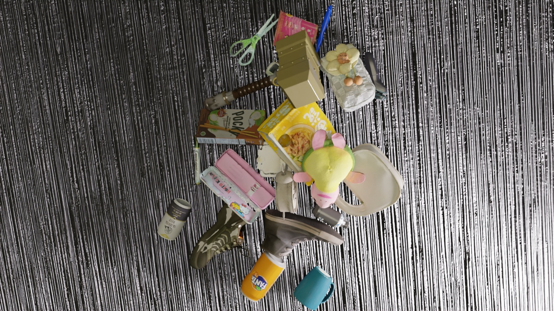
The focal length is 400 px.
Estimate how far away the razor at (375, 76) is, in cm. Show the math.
Edge pixels: (367, 51), (383, 100)
True span across the line of sight ≈ 14.2 cm
Span in pixels = √((383 - 367)² + (100 - 51)²) = 52 px
Depth = focal length · true span / span in pixels = 400 · 14.2 / 52 = 109.2 cm
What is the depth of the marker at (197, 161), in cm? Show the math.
Edge pixels: (196, 138), (197, 185)
True span across the line of sight ≈ 14.0 cm
Span in pixels = √((197 - 196)² + (185 - 138)²) = 47 px
Depth = focal length · true span / span in pixels = 400 · 14.0 / 47 = 119.1 cm
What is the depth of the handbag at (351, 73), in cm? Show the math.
Edge pixels: (336, 45), (367, 104)
True span across the line of sight ≈ 17.9 cm
Span in pixels = √((367 - 336)² + (104 - 45)²) = 67 px
Depth = focal length · true span / span in pixels = 400 · 17.9 / 67 = 106.9 cm
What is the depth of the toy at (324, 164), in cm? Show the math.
Edge pixels: (320, 129), (359, 183)
True span across the line of sight ≈ 17.9 cm
Span in pixels = √((359 - 320)² + (183 - 129)²) = 67 px
Depth = focal length · true span / span in pixels = 400 · 17.9 / 67 = 106.9 cm
